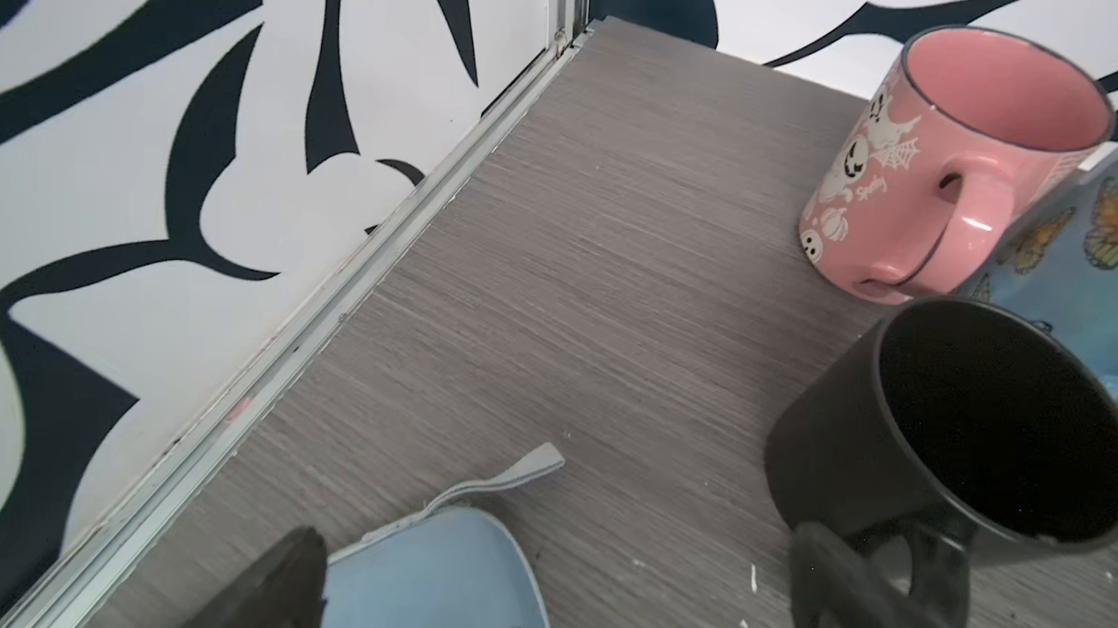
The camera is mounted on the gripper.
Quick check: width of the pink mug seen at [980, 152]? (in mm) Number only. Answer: 84
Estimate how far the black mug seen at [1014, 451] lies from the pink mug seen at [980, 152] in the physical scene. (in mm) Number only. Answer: 113
